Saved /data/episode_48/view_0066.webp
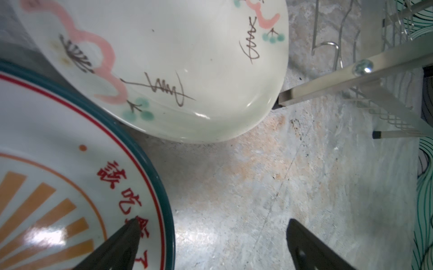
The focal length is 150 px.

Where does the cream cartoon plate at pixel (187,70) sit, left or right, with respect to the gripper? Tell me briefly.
Easy: left.
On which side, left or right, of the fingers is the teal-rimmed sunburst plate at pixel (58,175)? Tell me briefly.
Hmm, left.
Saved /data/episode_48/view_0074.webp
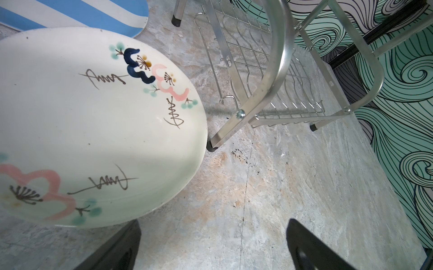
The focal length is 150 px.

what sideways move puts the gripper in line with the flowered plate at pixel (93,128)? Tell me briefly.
Something like 11.6 centimeters to the left.
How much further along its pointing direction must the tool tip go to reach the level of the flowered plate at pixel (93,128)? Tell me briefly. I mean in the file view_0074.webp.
About 7.9 centimeters, forward only.
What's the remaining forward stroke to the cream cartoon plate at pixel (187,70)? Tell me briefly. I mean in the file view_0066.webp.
The cream cartoon plate at pixel (187,70): 6.9 centimeters.
